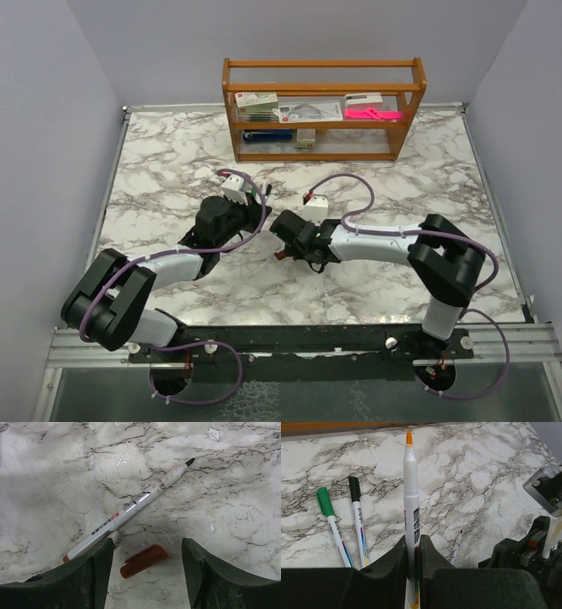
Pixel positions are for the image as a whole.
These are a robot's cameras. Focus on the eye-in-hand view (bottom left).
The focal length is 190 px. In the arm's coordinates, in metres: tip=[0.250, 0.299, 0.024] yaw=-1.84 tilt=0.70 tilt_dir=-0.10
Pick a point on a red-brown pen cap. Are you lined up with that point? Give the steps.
Red-brown pen cap: at (143, 560)
Going straight down, the gripper lands at: (149, 539)
Gap right in the image ≈ -0.004 m
Gap up in the image ≈ -0.018 m
Image right, in the arm's axes = (cos(yaw), sin(yaw)) = (cos(-1.84), sin(-1.84)) = (-0.266, -0.964)
Image up, in the arm's axes = (-sin(yaw), cos(yaw)) = (0.964, -0.266)
Move = gap right * image right + gap up * image up = -0.004 * (-0.266, -0.964) + (-0.018) * (0.964, -0.266) = (-0.016, 0.009) m
Target = tip + move = (0.250, 0.299) + (-0.016, 0.009) = (0.234, 0.308) m
Length of the move = sqrt((-0.016)^2 + 0.009^2) = 0.018 m
Lined up (within 0.02 m)? 0.018 < 0.02, so yes
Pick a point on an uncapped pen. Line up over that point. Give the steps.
Uncapped pen: at (132, 506)
Going straight down, the gripper lands at: (149, 539)
Gap right in the image ≈ -0.012 m
Gap up in the image ≈ 0.028 m
Image right, in the arm's axes = (cos(yaw), sin(yaw)) = (cos(-1.84), sin(-1.84)) = (-0.266, -0.964)
Image up, in the arm's axes = (-sin(yaw), cos(yaw)) = (0.964, -0.266)
Move = gap right * image right + gap up * image up = -0.012 * (-0.266, -0.964) + 0.028 * (0.964, -0.266) = (0.030, 0.004) m
Target = tip + move = (0.250, 0.299) + (0.030, 0.004) = (0.280, 0.303) m
Length of the move = sqrt(0.030^2 + 0.004^2) = 0.030 m
Lined up to begin with (within 0.02 m)? 0.030 >= 0.02, so no
